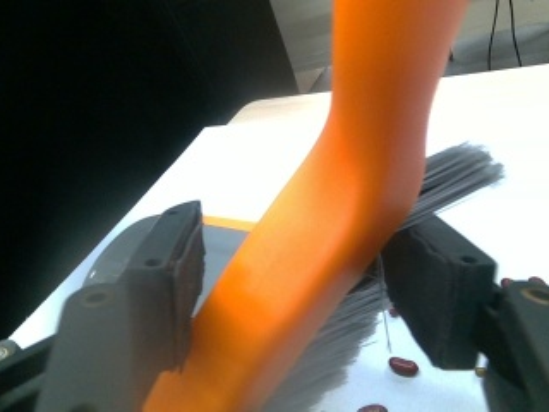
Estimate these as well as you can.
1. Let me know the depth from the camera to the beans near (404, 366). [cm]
20.4 cm or so.
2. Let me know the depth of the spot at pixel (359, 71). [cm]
6.8 cm or so.
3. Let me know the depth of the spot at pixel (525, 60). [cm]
143.8 cm or so.
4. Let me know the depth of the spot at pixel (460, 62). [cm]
161.1 cm or so.
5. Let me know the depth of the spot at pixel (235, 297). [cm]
8.6 cm or so.
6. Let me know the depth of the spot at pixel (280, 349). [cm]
8.3 cm or so.
